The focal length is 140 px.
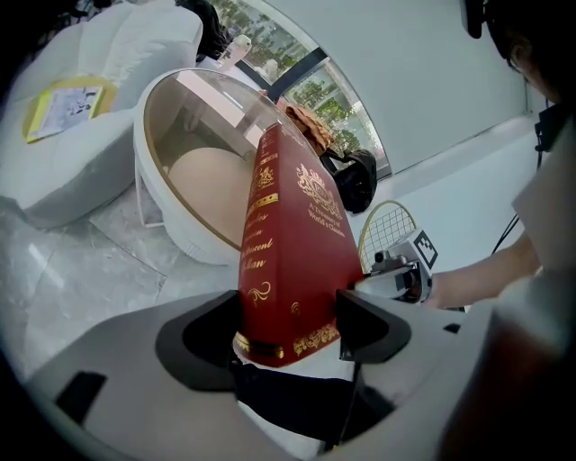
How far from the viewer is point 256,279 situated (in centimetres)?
7.5

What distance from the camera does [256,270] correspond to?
0.254 ft

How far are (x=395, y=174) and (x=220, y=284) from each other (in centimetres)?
127.5

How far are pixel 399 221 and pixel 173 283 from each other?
1.245m

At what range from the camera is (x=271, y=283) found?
7.1 cm

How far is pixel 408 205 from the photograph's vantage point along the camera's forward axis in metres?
0.727

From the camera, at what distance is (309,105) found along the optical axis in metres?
0.802

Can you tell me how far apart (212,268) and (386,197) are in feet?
3.589

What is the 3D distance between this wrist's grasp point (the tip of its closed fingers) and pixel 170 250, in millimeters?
519

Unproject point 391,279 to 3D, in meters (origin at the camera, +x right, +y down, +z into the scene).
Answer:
(0.141, 0.070, 0.152)

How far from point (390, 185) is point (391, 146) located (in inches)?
10.94

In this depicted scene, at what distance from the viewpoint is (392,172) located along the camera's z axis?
0.795 m

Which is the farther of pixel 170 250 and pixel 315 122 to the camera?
pixel 315 122

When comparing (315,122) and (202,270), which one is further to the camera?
(315,122)

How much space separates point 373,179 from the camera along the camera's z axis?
65.1 cm

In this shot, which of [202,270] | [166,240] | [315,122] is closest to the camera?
[166,240]

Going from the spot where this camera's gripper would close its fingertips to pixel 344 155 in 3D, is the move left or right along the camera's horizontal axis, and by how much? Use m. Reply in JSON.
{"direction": "right", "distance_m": 0.322}

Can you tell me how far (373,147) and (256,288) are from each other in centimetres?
122.7

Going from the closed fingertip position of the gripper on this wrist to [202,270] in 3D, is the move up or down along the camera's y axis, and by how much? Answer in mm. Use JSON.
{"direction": "down", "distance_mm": 109}

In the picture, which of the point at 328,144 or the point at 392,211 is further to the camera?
the point at 392,211

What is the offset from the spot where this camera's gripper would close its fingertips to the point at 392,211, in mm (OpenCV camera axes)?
(705, -173, 677)

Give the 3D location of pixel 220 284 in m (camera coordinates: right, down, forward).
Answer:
(-0.275, 0.227, 0.498)

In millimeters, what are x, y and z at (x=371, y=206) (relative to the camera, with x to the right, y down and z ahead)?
(587, -156, 866)

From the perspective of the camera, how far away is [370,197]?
28.03 inches

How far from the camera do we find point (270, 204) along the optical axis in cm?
9.6

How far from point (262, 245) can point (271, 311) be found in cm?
3.9

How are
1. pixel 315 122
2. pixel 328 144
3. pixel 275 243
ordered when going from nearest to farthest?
1. pixel 275 243
2. pixel 315 122
3. pixel 328 144
